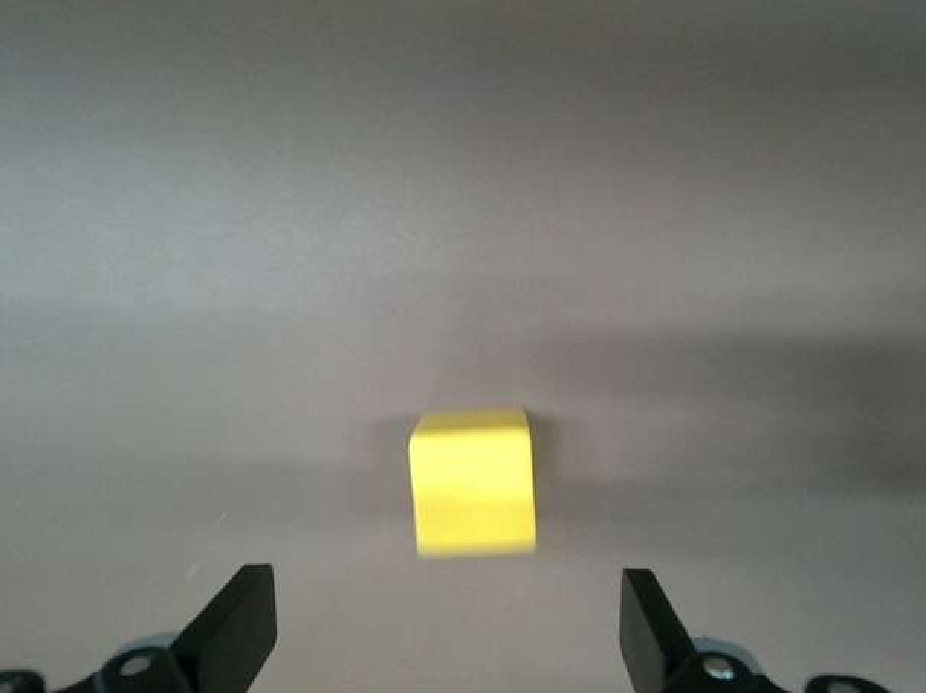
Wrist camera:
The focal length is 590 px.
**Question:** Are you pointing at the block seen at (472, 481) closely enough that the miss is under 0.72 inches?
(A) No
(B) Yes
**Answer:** B

